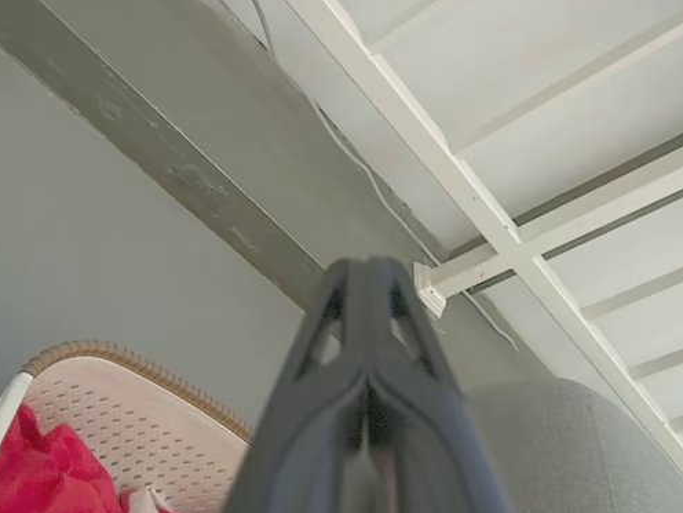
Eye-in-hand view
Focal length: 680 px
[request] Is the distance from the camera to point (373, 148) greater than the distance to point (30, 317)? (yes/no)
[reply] Yes
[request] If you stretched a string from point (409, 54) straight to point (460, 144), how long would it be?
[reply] 23.1 cm
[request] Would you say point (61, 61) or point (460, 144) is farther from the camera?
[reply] Point (460, 144)
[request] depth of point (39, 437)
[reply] 47.9 cm
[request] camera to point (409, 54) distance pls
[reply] 106.6 cm
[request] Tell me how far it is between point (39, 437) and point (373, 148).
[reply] 79.4 cm
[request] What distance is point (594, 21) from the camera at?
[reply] 101.1 cm
